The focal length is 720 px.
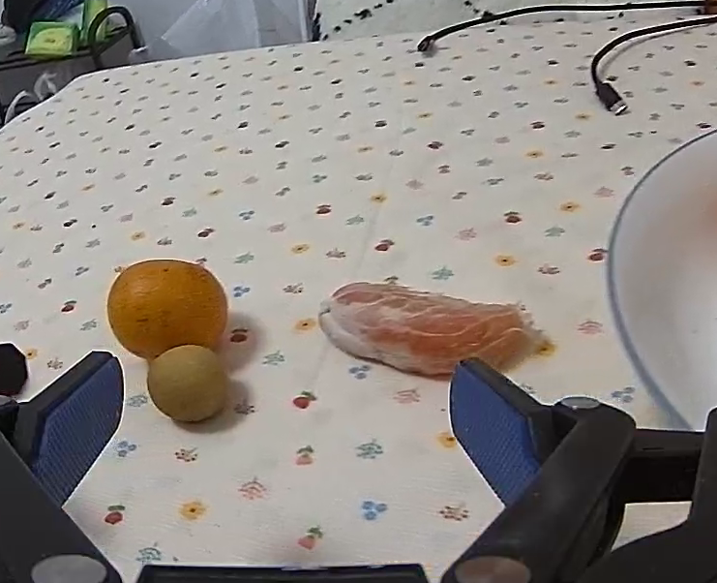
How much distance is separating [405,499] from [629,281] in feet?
0.30

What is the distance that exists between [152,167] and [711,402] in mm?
327

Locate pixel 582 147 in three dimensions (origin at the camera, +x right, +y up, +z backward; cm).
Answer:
(11.1, 6.8, -34.0)

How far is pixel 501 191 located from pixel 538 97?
0.342 ft

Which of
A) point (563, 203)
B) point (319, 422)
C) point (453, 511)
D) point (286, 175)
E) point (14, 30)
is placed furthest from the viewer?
point (14, 30)

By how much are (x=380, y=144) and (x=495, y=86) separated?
8.9cm

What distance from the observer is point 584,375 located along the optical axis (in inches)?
9.01

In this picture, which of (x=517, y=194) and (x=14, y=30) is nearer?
(x=517, y=194)

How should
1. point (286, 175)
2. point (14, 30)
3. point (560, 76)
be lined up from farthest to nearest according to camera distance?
point (14, 30)
point (560, 76)
point (286, 175)

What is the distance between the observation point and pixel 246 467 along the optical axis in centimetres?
22.4

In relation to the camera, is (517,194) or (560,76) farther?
(560,76)

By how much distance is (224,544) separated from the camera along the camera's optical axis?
201 millimetres

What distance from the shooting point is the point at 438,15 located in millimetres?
768

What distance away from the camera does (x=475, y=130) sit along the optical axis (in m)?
0.38

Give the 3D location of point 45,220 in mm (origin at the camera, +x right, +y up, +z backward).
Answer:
(-174, 37, -376)

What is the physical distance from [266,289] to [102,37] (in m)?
1.70

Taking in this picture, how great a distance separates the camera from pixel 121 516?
21.3cm

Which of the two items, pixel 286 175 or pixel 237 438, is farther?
pixel 286 175

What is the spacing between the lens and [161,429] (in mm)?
241

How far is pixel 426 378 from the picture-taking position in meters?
0.24

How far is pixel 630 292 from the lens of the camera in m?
0.20

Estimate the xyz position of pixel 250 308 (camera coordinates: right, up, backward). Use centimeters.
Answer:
(-4.3, -0.7, -28.8)

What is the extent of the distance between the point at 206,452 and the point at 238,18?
1.50 metres
